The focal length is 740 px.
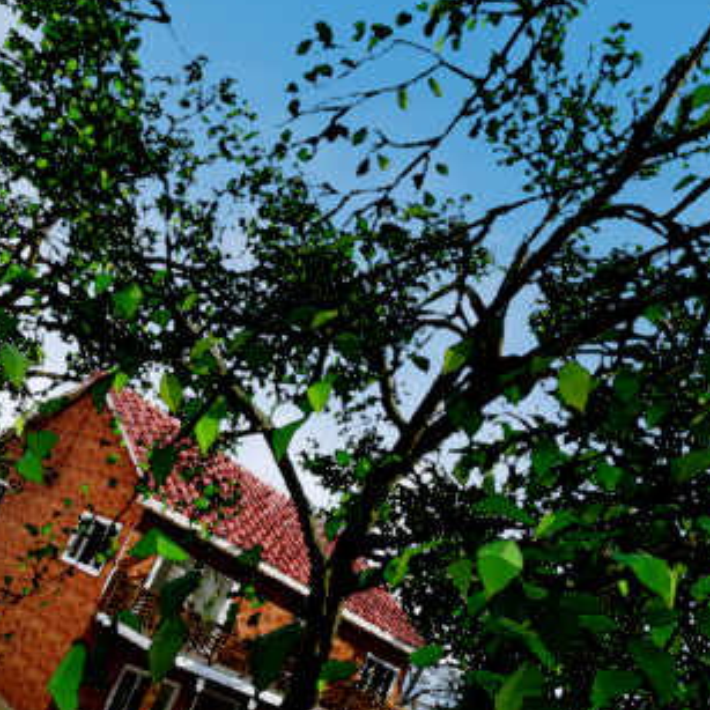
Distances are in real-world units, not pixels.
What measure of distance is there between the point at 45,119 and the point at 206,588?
64.6 feet

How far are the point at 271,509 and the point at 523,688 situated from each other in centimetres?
2379

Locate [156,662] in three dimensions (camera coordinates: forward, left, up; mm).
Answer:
(1255, 364, -562)

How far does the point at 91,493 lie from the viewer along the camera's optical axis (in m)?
19.1

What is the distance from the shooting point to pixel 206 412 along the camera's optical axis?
1587 mm

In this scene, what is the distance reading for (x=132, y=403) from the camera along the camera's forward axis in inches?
839

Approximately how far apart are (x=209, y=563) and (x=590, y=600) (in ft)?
61.5

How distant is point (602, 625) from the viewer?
1.49m

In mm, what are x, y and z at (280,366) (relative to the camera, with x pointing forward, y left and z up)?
(12388, 1326, -246)

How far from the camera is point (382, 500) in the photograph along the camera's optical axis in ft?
11.0

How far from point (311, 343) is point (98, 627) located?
9.20 metres

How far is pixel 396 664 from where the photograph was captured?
2507cm

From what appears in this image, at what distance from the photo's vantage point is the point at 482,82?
209 inches

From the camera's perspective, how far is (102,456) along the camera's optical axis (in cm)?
1971

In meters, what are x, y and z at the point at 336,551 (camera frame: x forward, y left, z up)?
(10.92, 0.34, -2.98)

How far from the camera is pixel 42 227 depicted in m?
21.7
